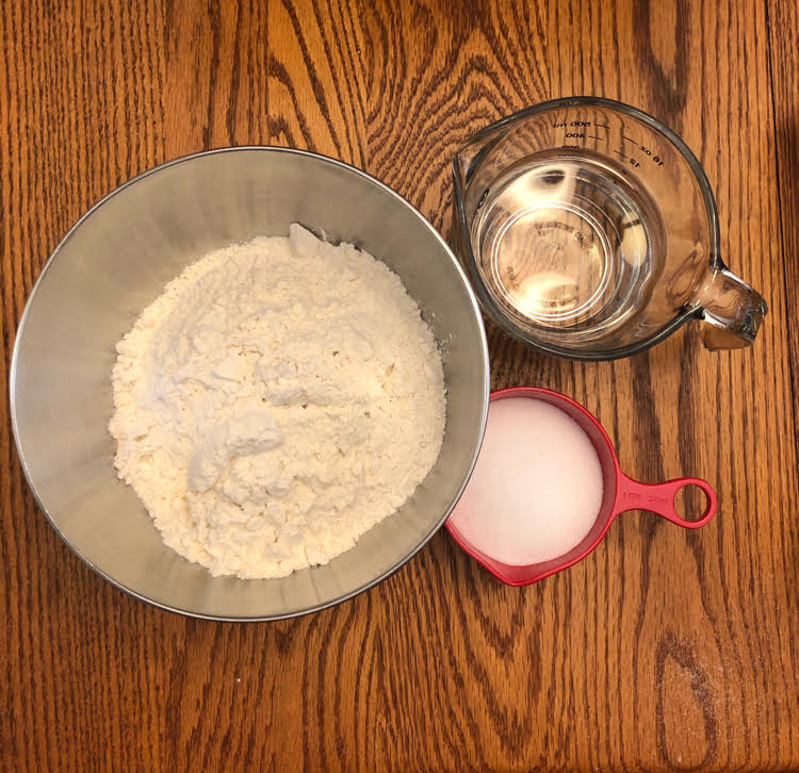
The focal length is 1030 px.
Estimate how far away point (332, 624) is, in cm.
53.0
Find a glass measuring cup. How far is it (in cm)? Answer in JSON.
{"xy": [594, 233], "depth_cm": 54.2}
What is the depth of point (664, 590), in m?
0.543
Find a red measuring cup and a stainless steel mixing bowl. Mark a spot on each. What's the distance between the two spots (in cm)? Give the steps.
Red measuring cup: at (612, 497), depth ≈ 51.2 cm
Stainless steel mixing bowl: at (135, 278), depth ≈ 50.8 cm
Offset in the image plane ≈ 26.0 cm
Depth offset = 51.2 - 50.8 = 0.4 cm
Straight-line distance = √(offset in the image plane² + depth offset²) = √(26.0² + 0.4²) = 26.0 cm
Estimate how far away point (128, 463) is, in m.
0.502
